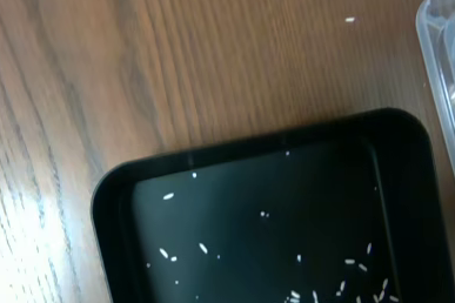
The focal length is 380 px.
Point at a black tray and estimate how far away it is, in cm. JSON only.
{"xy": [339, 176], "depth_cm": 24.2}
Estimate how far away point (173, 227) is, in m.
0.23
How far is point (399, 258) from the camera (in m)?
0.25
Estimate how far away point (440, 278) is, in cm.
22.2
